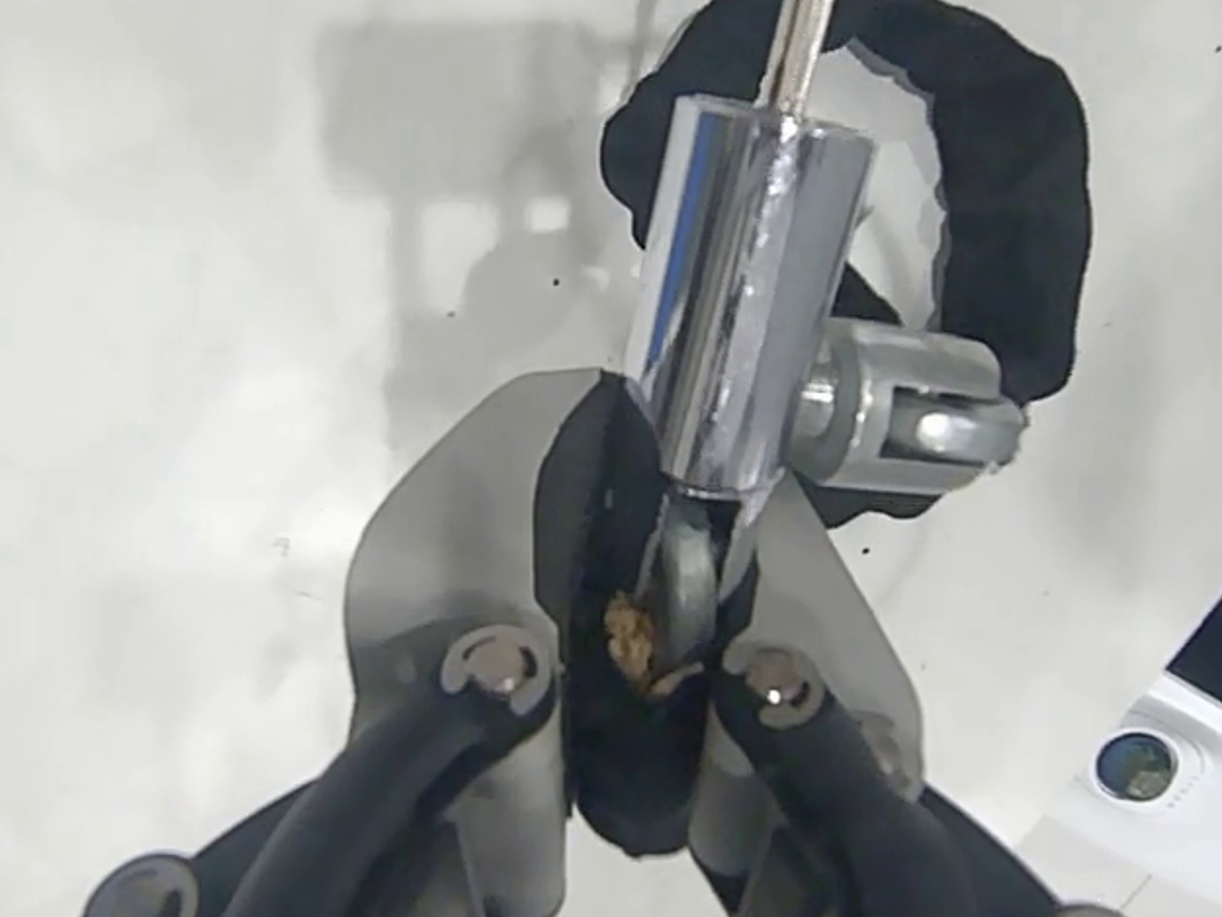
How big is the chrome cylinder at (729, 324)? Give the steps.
Actual span ≈ 3.5 cm
Opposite edges: (691, 492), (778, 111)
Apparent span = √((778 − 691)² + (492 − 111)²) = 391 px
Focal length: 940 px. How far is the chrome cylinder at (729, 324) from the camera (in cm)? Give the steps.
Distance = focal length × actual span / apparent span = 940 × 3.5 / 391 = 8.4 cm
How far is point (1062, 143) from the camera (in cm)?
20.9
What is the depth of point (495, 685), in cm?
8.0
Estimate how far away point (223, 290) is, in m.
0.242
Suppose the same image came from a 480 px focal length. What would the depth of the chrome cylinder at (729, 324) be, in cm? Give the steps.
Distance = focal length × actual span / apparent span = 480 × 3.5 / 391 = 4.3 cm
